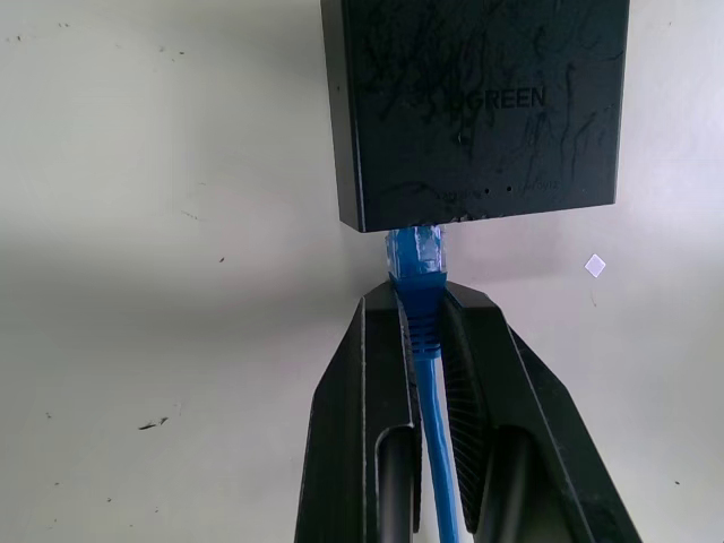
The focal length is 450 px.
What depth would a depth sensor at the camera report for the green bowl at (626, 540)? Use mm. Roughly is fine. Not in frame
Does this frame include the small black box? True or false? True
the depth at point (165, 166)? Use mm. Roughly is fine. 90
